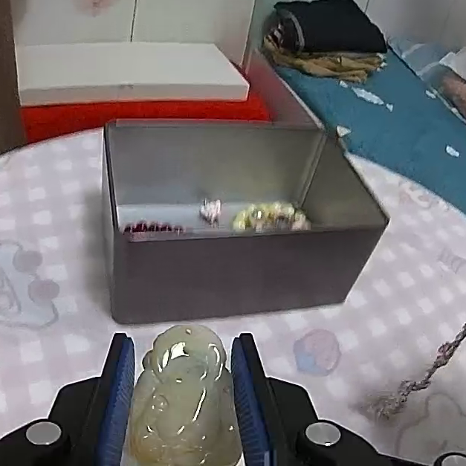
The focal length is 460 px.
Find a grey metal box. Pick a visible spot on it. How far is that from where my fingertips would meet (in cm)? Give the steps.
Where the fingertips would meet: pixel (181, 352), depth: about 13.1 cm
Grey metal box: pixel (163, 168), depth: about 28.4 cm
Ahead = object depth - fingertip depth = 28.4 - 13.1 = 15.3 cm
Right of the fingertips: about -1.2 cm
Down from the fingertips: about -7.5 cm
Distance = sqrt(ahead^2 + right^2 + down^2) = sqrt(15.3^2 + (-1.2)^2 + (-7.5)^2) = 17.1 cm
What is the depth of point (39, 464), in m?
0.071
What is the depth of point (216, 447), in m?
0.113
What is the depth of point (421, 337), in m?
0.255
